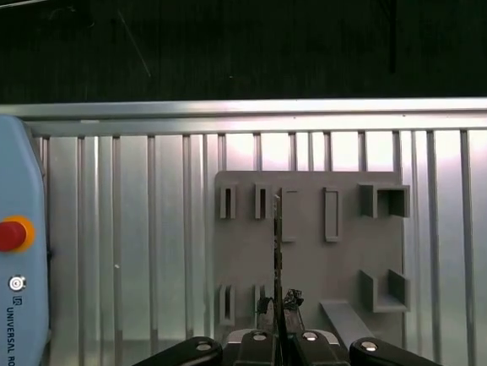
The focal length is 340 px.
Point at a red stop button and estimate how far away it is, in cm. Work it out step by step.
Position in the image: (6, 235)
Opposite edges: (7, 221), (7, 251)
Size in pixels = 251 - 221 = 30 px
True size ≈ 2.8 cm
Depth = focal length × true size / size in pixels = 340 × 2.8 / 30 = 31.7 cm
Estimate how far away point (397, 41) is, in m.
1.179
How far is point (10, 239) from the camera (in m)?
0.318
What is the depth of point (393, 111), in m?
0.378
